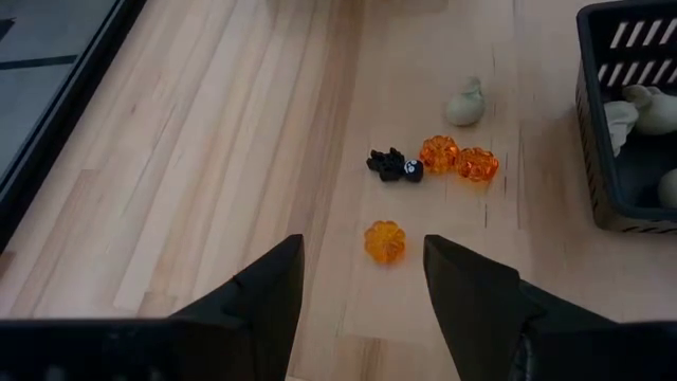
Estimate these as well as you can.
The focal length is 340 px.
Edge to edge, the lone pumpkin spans 23 mm.
